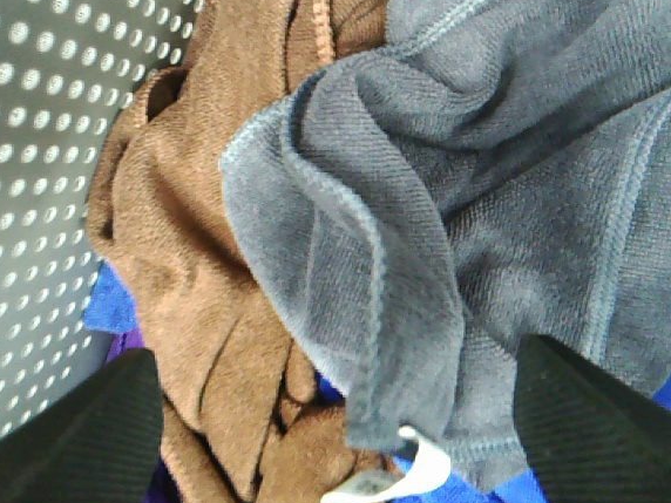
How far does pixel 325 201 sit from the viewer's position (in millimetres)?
139

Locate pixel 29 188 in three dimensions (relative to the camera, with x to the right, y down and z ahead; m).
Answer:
(-0.088, -0.018, 0.167)

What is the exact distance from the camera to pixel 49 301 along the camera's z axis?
8.08 inches

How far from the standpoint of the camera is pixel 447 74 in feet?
0.582

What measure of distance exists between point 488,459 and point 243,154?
12.4cm

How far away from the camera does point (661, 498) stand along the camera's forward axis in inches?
2.92

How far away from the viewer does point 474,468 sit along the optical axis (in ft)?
0.650

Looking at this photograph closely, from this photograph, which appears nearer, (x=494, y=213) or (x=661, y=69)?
(x=661, y=69)

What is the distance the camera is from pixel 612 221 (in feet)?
0.504

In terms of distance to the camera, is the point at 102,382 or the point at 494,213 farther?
the point at 494,213

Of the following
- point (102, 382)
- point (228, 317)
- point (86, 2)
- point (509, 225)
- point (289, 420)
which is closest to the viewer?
point (102, 382)

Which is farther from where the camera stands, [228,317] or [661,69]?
[228,317]

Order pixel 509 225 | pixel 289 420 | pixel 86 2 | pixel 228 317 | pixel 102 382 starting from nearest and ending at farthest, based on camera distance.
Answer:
pixel 102 382, pixel 86 2, pixel 509 225, pixel 228 317, pixel 289 420

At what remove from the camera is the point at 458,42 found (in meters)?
0.178

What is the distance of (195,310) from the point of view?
197 mm

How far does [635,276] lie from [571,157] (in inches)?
1.47

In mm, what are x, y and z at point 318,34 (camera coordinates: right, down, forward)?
(-5, -66, 175)

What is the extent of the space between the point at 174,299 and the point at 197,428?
57 mm

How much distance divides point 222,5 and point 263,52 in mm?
26

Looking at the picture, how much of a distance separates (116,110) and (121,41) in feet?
0.084

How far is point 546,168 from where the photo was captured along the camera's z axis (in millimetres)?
168

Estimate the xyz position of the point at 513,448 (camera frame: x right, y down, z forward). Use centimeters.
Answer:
(5.1, 5.6, 16.9)

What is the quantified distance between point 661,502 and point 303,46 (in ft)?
0.491
